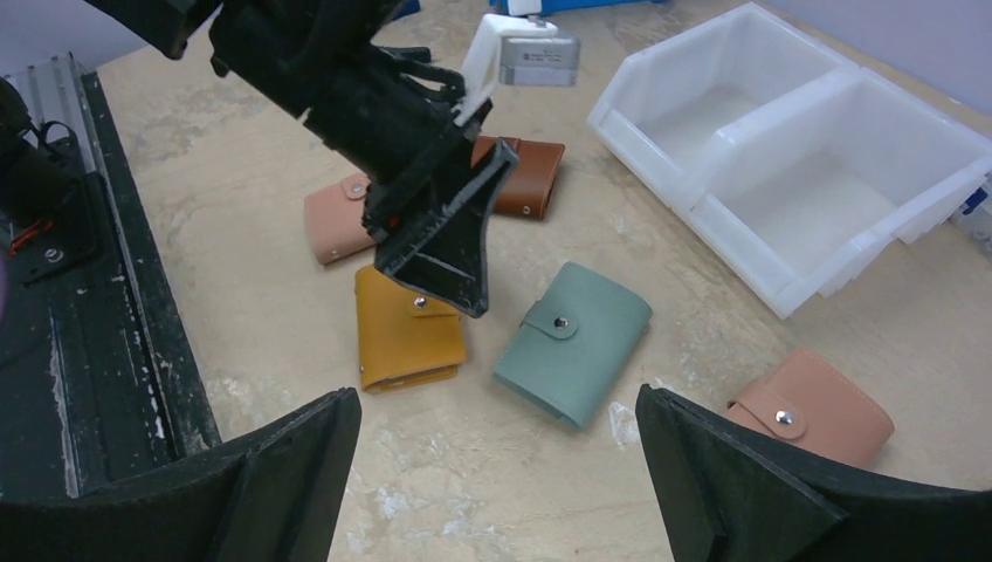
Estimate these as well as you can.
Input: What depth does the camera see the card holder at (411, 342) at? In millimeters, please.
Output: Roughly 378 mm from the viewpoint.
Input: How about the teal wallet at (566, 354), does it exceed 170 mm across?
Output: Nope.
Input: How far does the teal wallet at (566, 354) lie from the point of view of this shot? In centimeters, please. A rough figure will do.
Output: 35 cm or so.
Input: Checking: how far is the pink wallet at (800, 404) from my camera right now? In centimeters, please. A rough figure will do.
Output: Roughly 32 cm from the viewpoint.
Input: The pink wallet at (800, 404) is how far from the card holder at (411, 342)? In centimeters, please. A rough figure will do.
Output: My estimate is 26 cm.
